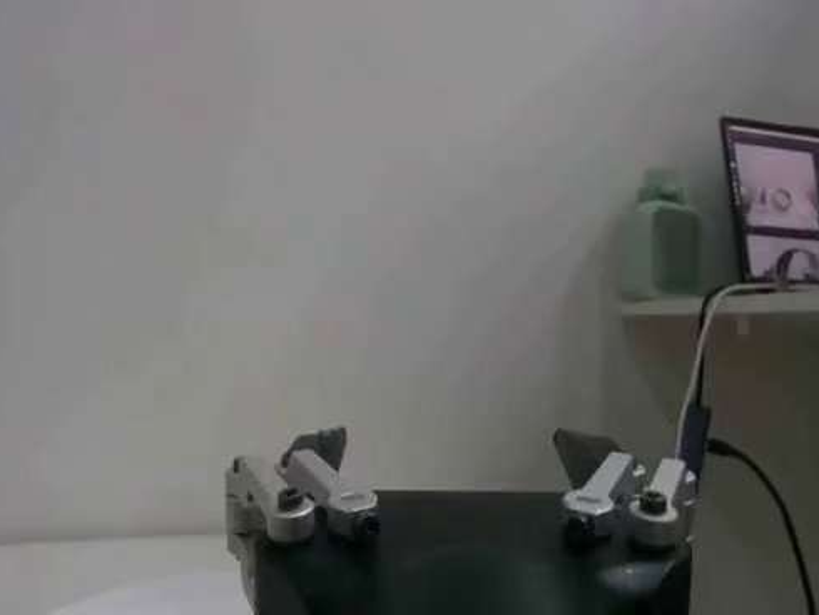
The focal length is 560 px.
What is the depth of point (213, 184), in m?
0.626
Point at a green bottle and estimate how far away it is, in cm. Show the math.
Position in the image: (661, 224)
Opposite edges: (619, 234), (701, 234)
Apparent span = 701 - 619 = 82 px
Real span ≈ 10.1 cm
Distance from the camera = focal length * real span / apparent span = 560 * 10.1 / 82 = 69.0 cm
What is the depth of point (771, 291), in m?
0.531
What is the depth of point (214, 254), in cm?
62.5
